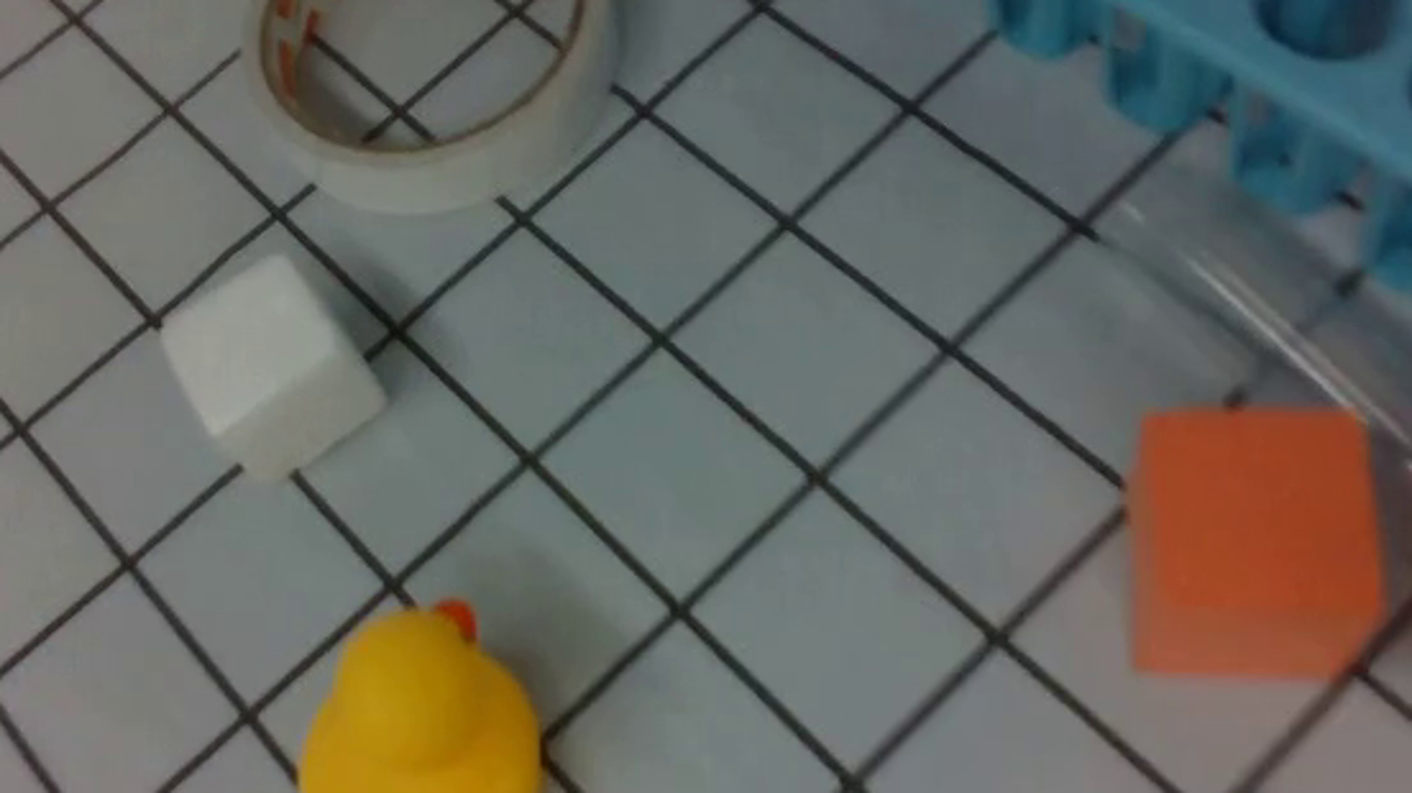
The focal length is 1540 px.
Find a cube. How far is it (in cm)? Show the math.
Position in the image: (1254, 543)
Edge pixels: (1257, 408), (1257, 679)
Span in the image = 679 − 408 = 271 px
Real span ≈ 6.1 cm
Depth = focal length × real span ÷ span in the image = 1540 × 6.1 ÷ 271 = 34.7 cm
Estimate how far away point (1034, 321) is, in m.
0.404
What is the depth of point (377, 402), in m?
0.413
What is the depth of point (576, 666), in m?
0.383
